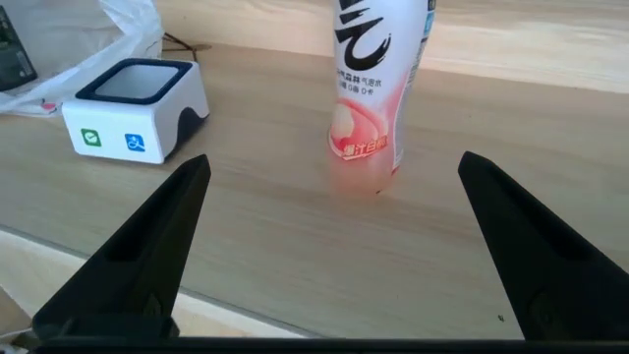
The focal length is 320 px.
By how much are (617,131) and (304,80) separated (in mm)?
411

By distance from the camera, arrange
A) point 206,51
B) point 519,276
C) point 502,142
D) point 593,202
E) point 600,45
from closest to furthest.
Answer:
1. point 519,276
2. point 593,202
3. point 502,142
4. point 600,45
5. point 206,51

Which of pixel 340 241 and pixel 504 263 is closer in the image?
pixel 504 263

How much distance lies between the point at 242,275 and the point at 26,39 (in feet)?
1.825

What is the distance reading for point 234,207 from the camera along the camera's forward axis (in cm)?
27.6

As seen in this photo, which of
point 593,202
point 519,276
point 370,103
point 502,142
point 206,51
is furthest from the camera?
point 206,51

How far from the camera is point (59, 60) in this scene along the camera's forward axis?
1.763 ft

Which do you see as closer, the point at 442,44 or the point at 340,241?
the point at 340,241

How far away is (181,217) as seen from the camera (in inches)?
3.72

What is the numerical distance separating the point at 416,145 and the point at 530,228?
28.1 cm

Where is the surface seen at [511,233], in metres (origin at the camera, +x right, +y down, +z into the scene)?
(0.057, 0.016, 0.091)

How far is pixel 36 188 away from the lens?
0.295 metres

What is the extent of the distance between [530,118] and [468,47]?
15.9 cm

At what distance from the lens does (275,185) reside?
0.984 ft

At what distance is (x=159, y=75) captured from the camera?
34.1cm

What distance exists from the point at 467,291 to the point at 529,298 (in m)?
0.149

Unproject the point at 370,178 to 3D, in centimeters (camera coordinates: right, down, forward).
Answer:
(5.0, 0.2, 27.2)

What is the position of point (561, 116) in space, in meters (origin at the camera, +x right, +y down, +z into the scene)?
(0.324, -0.077, 0.411)

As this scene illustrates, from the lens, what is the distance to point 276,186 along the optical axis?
29.8 centimetres

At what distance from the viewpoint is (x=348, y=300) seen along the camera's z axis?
0.210m

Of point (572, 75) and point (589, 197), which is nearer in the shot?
point (589, 197)

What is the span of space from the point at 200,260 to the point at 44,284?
0.604ft

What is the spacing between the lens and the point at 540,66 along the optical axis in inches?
18.87
